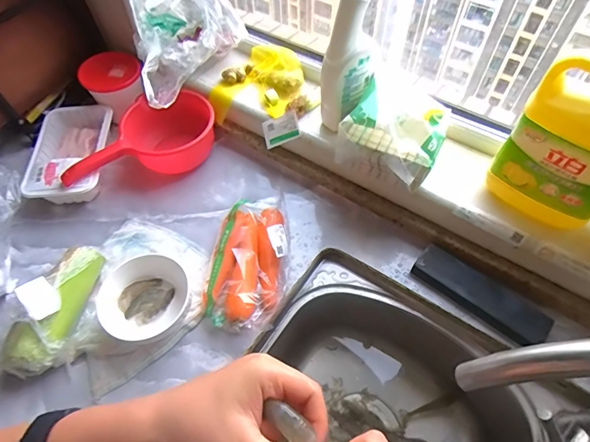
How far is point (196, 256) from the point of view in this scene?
66.6 centimetres

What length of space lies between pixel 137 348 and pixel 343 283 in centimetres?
33.5

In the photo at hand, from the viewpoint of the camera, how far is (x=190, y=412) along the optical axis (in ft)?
0.82

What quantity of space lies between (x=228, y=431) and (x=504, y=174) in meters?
0.50

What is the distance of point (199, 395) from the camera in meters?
0.26

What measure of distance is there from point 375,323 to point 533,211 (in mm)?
336

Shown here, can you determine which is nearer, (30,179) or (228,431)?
(228,431)

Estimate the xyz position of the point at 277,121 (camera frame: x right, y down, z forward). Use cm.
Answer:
(-3.2, -17.8, 70.4)

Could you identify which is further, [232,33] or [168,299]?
[232,33]

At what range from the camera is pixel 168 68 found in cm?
74.0

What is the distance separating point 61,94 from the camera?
0.85m

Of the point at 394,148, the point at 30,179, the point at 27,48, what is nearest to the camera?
the point at 394,148

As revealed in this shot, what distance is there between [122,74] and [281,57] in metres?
0.33

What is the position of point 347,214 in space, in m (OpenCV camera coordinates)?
(0.096, -0.011, 0.716)

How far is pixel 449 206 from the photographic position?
0.60 m

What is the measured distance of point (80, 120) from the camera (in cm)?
79.1

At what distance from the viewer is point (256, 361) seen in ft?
0.89

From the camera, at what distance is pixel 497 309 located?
0.57 metres

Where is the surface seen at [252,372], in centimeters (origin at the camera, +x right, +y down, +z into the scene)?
(-2.9, 10.3, 26.6)

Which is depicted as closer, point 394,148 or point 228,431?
point 228,431

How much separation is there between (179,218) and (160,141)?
0.642 feet

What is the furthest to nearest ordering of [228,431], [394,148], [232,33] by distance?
[232,33] → [394,148] → [228,431]

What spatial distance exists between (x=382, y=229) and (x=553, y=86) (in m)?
0.33
